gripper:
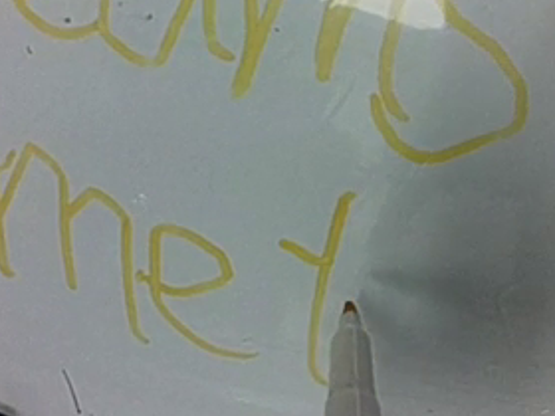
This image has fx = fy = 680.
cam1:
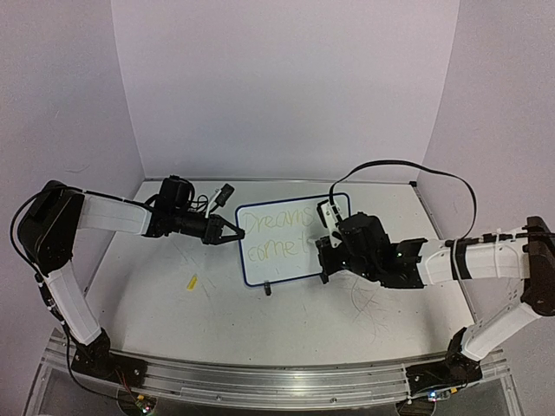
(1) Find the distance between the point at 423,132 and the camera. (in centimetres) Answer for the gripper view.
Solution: I'd estimate 14.6 centimeters.
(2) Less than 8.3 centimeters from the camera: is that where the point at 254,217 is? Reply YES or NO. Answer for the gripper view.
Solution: NO
